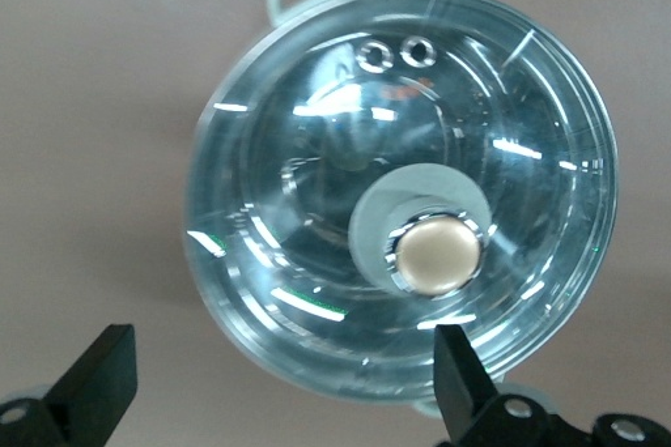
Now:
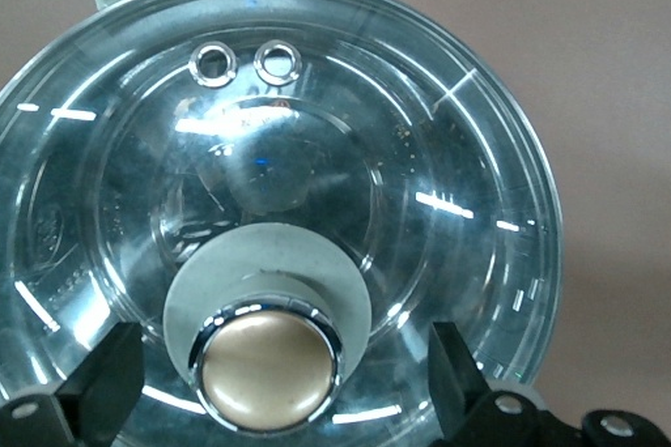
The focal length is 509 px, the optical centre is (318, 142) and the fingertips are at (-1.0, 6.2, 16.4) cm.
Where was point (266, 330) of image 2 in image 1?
[438, 229]
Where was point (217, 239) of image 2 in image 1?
[386, 177]
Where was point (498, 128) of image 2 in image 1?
[566, 86]
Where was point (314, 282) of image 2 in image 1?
[454, 201]
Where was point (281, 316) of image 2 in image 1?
[446, 219]
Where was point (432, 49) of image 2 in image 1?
[518, 28]
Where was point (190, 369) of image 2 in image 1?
[386, 260]
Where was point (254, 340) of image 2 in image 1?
[431, 235]
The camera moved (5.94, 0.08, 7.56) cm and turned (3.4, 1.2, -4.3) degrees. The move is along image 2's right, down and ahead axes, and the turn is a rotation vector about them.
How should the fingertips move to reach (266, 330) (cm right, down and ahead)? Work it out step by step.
In image 1: (438, 229)
Lens distortion: small
With the camera's turn undone = (438, 229) rotated by (-3.4, -1.2, 4.3) degrees = (420, 268)
Shift in x = 420 - 266 = 154 px
Pixels from centre = 420 - 318 = 102 px
Depth = (focal length * move right - pixels from centre * move ahead) / shift = (509 * 5.94 - 102 * 7.56) / 154 = (3023.46 - 771.12) / 154 = 2252.34 / 154 = 14.6 cm
Right of the camera = (x - centre x) * depth / focal length = (266 - 318) * 14.6 / 509 = -1.5 cm
Down from the camera = (y - centre y) * depth / focal length = (330 - 142) * 14.6 / 509 = 5.4 cm
From the fingertips = (right, down, depth) - fingertips = (-1.5, 5.4, 14.6) - (-1.0, 6.2, 16.4) = (-0.5, -0.8, -1.8) cm
Between the fingers? yes
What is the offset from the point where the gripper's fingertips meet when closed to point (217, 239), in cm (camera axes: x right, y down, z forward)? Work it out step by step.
In image 1: (386, 177)
Lens distortion: small
With the camera's turn undone = (386, 177) rotated by (-3.4, -1.2, 4.3) degrees = (372, 212)
Shift in x = 372 - 217 = 155 px
Pixels from centre = 372 - 318 = 54 px
Depth = (focal length * move right - pixels from centre * move ahead) / shift = (509 * 5.94 - 54 * 7.56) / 155 = (3023.46 - 408.24) / 155 = 2615.22 / 155 = 16.9 cm
Right of the camera = (x - centre x) * depth / focal length = (217 - 318) * 16.9 / 509 = -3.4 cm
Down from the camera = (y - centre y) * depth / focal length = (239 - 142) * 16.9 / 509 = 3.2 cm
From the fingertips = (right, down, depth) - fingertips = (-3.4, 3.2, 16.9) - (-1.0, 6.2, 16.4) = (-2.4, -3.0, 0.5) cm
Between the fingers? no
